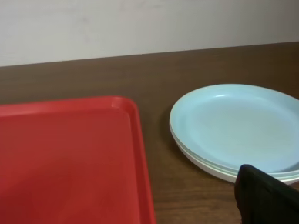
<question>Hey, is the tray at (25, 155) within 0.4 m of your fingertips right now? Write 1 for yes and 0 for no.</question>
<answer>1</answer>
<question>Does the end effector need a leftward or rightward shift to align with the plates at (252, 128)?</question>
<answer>Right</answer>
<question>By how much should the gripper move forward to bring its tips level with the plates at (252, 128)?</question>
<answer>0.213 m</answer>
